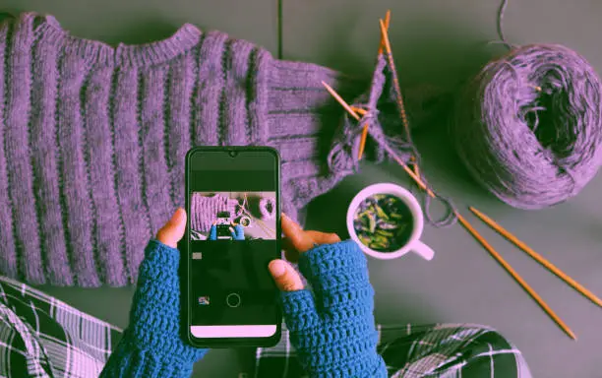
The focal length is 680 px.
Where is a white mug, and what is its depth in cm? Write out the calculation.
Pixel: (413, 211)
Endpoints: (360, 191), (431, 259)
Size in pixels = √((431 − 360)² + (259 − 191)²) = 98 px
Actual size ≈ 10.0 cm
Depth = focal length × actual size ÷ size in pixels = 680 × 10.0 ÷ 98 = 69.4 cm
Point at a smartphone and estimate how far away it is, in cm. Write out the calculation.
Pixel: (232, 247)
Endpoints: (232, 147), (232, 346)
Size in pixels = 346 − 147 = 199 px
Actual size ≈ 16.4 cm
Depth = focal length × actual size ÷ size in pixels = 680 × 16.4 ÷ 199 = 56.0 cm
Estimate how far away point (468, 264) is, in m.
0.740
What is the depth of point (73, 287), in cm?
73.6
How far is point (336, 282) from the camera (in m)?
0.539
